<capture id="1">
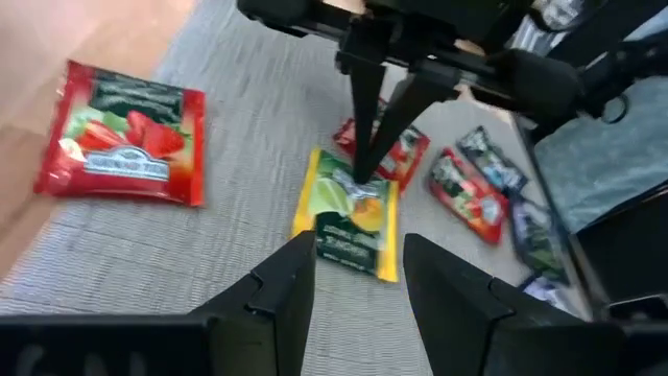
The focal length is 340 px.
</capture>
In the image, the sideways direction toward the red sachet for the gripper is left.
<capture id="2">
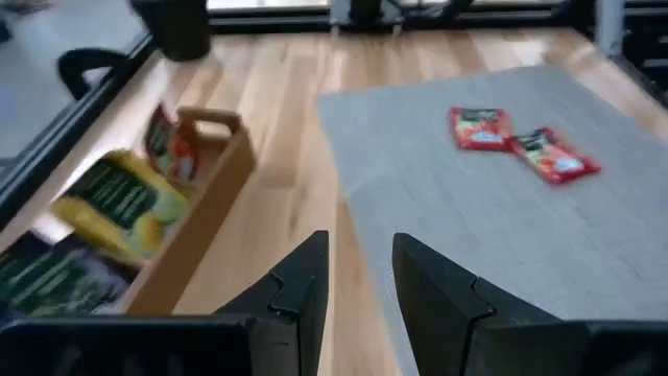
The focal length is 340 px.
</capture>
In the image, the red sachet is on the right.
